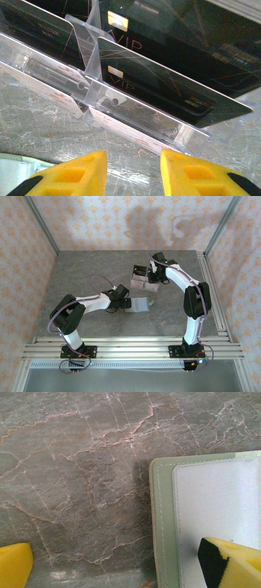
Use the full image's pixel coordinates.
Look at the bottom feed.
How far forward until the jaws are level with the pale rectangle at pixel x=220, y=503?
around 1.8 centimetres
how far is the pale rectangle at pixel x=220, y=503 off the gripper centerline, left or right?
right by 6.0 centimetres
